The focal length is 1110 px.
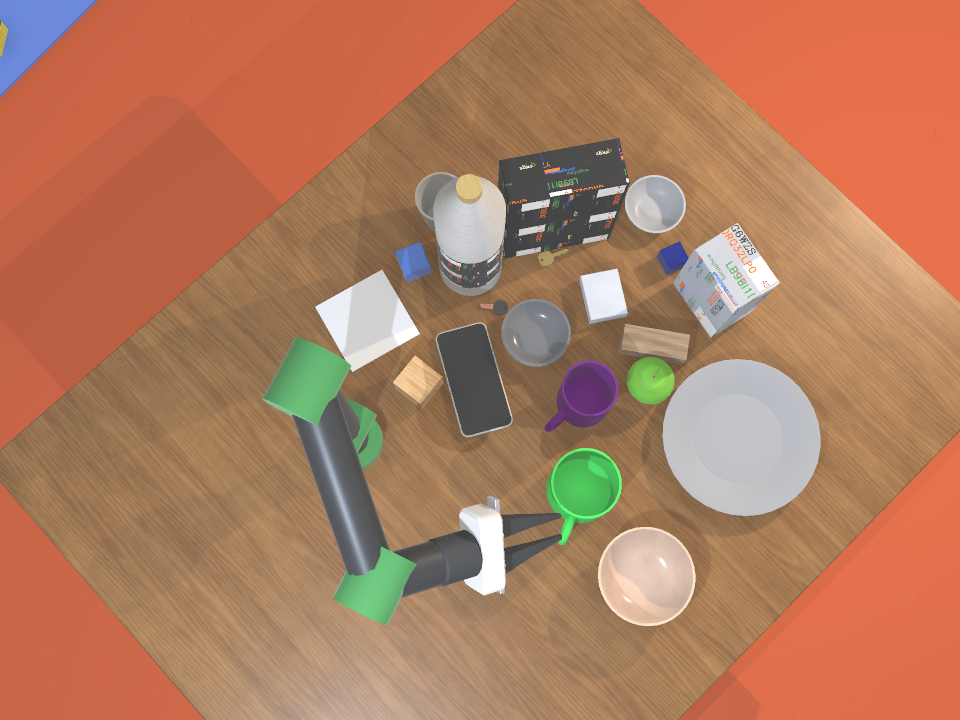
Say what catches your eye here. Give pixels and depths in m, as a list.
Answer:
- box [724,280]: 1.391 m

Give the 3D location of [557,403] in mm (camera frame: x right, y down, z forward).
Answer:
(106, 59, 1507)

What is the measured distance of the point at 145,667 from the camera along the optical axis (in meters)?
2.106

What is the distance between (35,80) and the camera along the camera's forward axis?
7.718 ft

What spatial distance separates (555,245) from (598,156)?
0.213m

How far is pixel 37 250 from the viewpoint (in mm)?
2275

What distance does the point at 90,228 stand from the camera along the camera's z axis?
2.285m

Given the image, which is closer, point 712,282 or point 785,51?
point 712,282

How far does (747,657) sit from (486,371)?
37.53 inches

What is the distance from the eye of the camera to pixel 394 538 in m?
1.481

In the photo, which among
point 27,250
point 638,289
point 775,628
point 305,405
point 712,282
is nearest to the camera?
point 305,405

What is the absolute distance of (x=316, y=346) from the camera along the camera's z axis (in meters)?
1.052

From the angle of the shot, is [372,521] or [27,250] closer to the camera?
[372,521]

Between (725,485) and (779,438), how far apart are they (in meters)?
0.100

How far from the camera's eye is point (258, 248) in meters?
1.564

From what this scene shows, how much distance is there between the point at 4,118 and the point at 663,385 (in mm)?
1612

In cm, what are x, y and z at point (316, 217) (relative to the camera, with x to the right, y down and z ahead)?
(-23.2, -20.3, 157.3)

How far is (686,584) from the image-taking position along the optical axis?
144.1 centimetres
